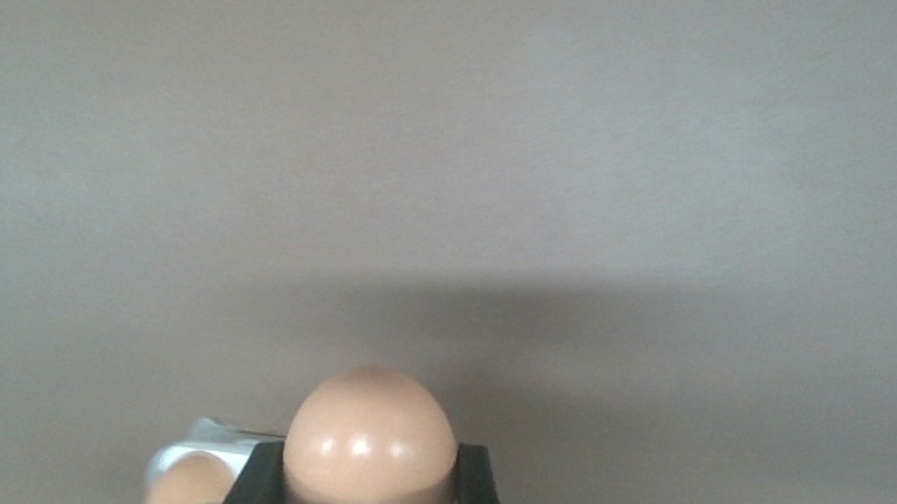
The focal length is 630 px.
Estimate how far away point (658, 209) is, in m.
0.29
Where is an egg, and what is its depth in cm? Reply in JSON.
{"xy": [370, 449], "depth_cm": 13.4}
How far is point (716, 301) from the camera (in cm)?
28.3
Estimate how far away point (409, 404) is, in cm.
14.2
